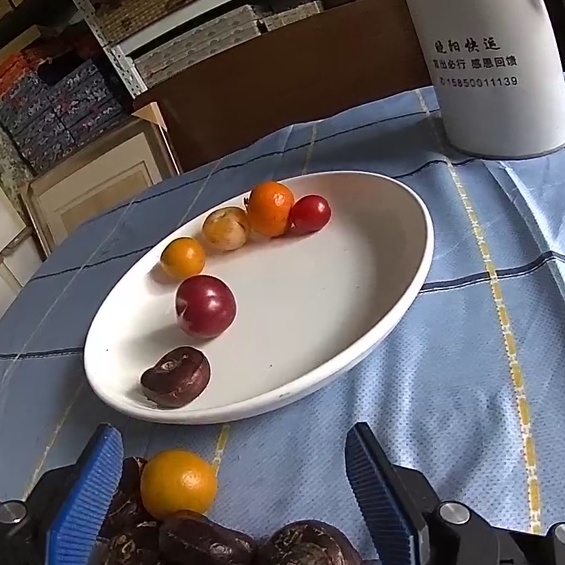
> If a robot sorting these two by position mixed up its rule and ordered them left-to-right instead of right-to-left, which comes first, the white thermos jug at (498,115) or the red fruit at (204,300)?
the red fruit
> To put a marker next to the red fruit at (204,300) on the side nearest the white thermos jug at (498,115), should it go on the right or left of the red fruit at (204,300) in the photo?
right
